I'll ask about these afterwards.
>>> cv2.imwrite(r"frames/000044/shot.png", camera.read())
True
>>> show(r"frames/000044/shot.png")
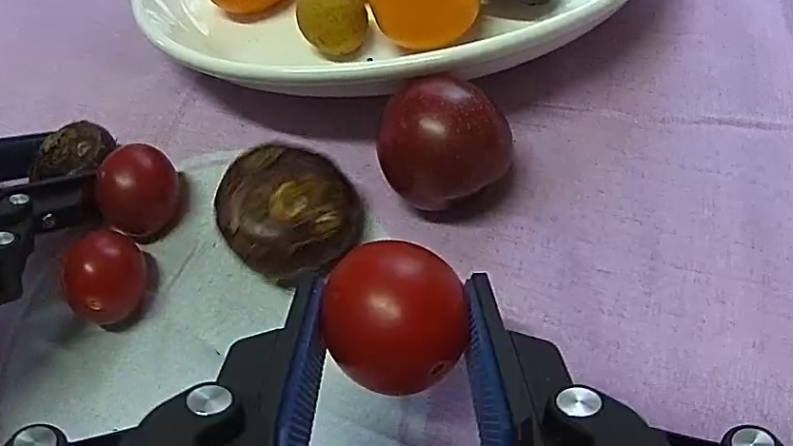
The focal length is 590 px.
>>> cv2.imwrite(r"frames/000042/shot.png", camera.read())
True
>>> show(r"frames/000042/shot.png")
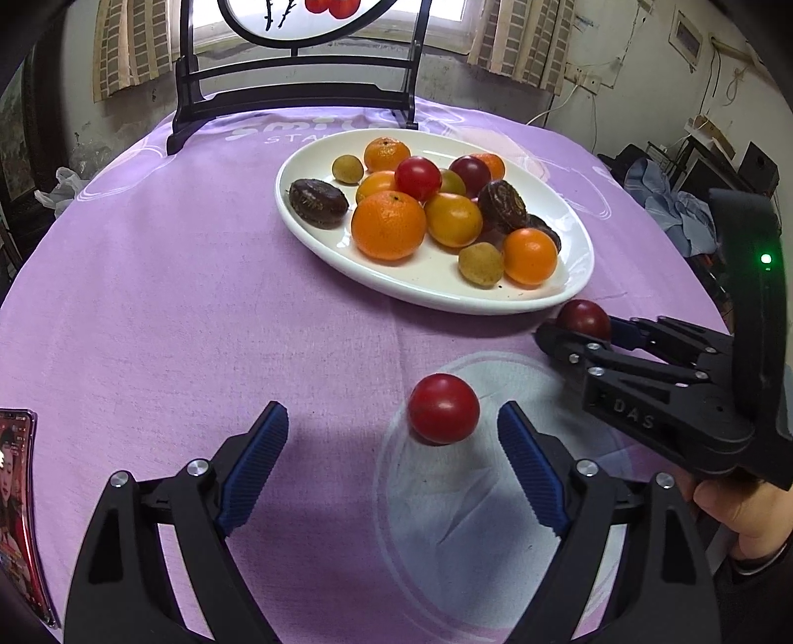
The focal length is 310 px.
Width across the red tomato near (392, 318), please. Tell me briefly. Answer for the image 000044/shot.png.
2.8 cm or so.

